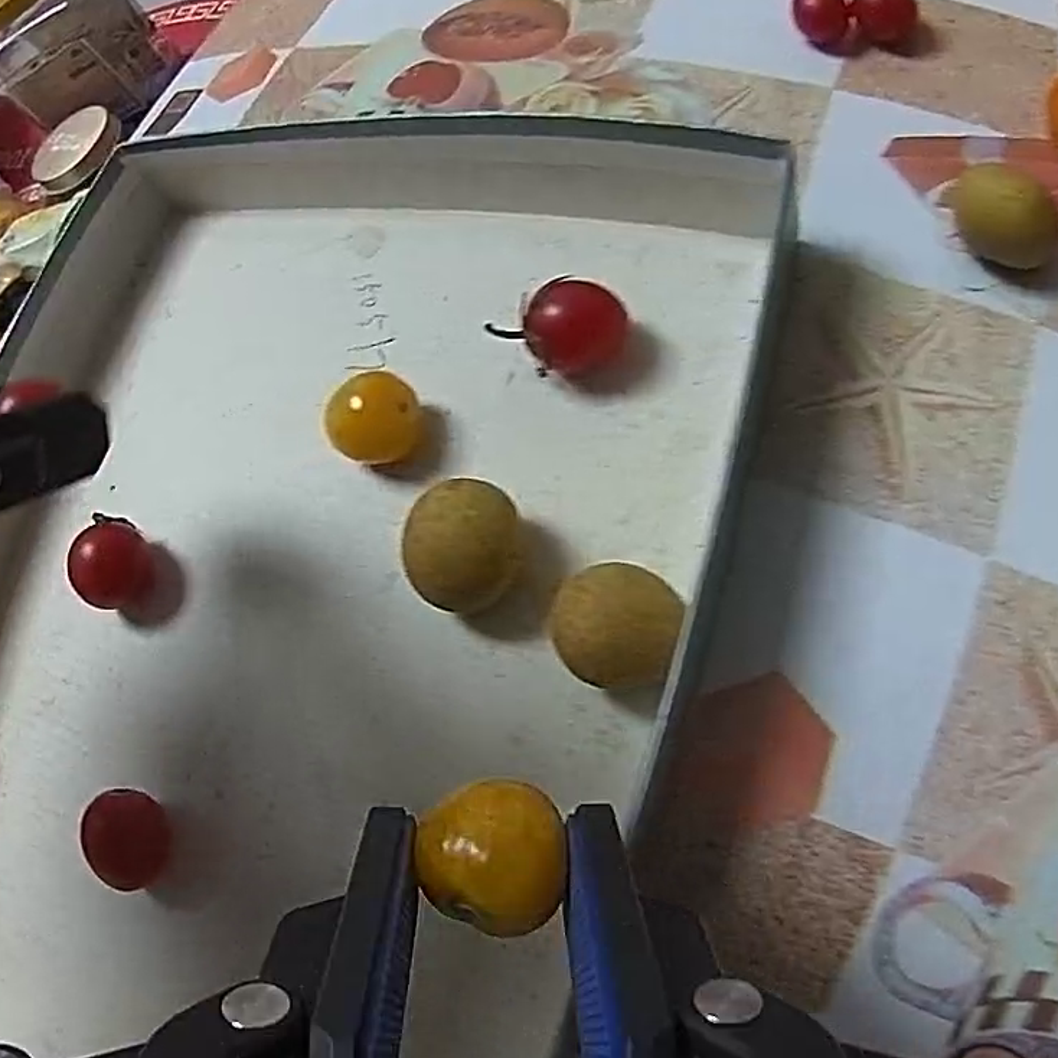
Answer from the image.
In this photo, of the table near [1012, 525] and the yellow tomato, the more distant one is the yellow tomato.
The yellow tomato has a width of 2.5 centimetres.
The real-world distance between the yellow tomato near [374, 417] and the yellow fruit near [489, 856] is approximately 11.5 centimetres.
